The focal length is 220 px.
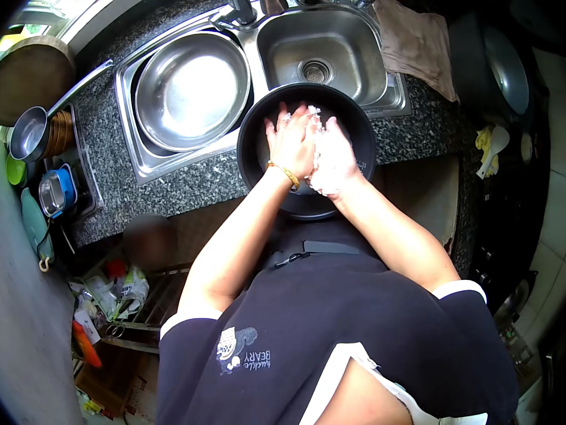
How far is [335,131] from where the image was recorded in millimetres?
296

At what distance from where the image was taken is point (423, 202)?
77.8 cm

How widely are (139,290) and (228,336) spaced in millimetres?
1163

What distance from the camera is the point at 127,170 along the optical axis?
0.472 m

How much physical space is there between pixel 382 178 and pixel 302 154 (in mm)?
1063

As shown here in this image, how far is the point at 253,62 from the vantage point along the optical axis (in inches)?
15.57

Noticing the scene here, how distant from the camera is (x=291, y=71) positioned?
542 millimetres

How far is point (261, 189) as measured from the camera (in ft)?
1.008

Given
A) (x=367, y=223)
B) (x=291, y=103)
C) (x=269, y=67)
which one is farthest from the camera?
(x=269, y=67)

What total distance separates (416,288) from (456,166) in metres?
0.536

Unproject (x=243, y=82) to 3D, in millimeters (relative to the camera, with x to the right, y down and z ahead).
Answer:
(-97, -319, 461)

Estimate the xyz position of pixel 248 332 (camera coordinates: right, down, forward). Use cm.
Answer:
(-3.0, 10.2, 16.5)

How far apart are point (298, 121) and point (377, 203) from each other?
0.173 m

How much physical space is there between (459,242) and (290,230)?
0.585 meters

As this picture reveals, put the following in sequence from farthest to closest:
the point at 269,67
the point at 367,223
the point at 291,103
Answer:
1. the point at 269,67
2. the point at 291,103
3. the point at 367,223

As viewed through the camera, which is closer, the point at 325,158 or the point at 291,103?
the point at 325,158

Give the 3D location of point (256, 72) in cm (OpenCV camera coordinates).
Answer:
(-5.8, -30.9, 40.5)

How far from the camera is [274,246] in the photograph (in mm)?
378

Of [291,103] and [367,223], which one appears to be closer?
[367,223]

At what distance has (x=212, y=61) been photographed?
18.67 inches

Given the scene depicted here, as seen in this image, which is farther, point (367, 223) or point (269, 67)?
point (269, 67)

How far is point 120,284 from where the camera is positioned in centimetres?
104.4

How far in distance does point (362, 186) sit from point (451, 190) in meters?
0.516
